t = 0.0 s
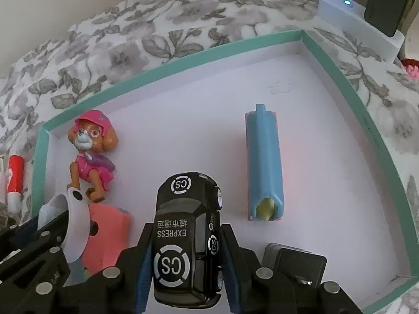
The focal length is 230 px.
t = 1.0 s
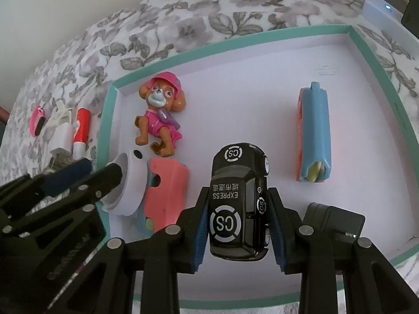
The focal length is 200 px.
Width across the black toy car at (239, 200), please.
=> 3.1cm
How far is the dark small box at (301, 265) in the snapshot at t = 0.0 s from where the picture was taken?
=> 8.9cm
